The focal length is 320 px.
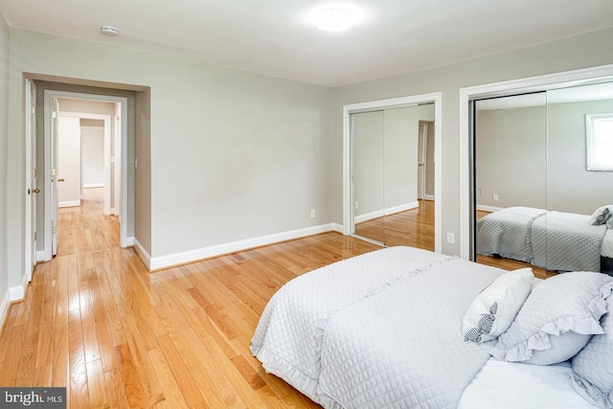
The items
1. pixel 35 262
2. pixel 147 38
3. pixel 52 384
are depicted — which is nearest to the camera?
pixel 52 384

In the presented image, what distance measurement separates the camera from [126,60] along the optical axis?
326cm

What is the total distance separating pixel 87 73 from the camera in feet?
10.1

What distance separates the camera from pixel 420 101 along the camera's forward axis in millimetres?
3994

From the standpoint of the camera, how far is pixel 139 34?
2.88m

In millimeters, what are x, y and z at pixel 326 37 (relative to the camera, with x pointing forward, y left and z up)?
(2926, -180, 1527)

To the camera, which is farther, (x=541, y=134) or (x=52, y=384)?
(x=541, y=134)

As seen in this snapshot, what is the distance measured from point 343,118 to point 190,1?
3134 mm

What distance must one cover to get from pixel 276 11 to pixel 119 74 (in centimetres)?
188

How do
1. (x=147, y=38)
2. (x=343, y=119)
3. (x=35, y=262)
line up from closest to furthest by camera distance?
(x=147, y=38) → (x=35, y=262) → (x=343, y=119)

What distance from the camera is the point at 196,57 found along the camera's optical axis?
358 centimetres

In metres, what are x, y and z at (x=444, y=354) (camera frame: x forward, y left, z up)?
(1.28, -0.56, -0.60)

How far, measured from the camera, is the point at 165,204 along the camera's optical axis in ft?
11.9

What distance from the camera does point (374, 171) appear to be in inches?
201

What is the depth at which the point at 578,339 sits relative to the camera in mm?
1188

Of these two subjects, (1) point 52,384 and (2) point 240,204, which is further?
(2) point 240,204

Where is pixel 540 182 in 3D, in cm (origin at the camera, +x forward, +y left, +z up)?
(321, -236, 22)

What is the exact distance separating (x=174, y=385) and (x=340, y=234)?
372 centimetres

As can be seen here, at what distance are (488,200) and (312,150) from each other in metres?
2.57

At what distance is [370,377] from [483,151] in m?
3.13

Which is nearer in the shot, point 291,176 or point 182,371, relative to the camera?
point 182,371

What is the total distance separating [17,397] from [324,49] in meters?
3.49

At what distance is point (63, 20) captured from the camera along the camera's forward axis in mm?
2584
